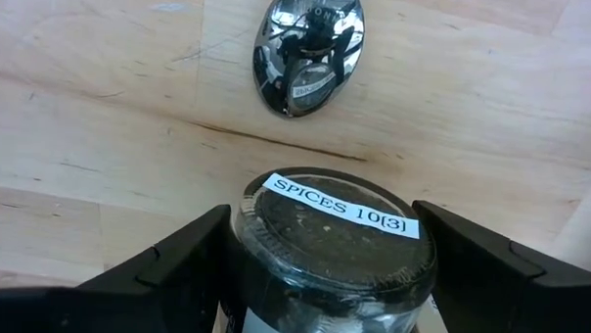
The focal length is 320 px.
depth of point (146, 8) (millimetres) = 94
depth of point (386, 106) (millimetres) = 108
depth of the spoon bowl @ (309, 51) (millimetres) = 96
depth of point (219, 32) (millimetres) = 97
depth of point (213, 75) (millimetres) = 103
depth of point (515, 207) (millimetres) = 126
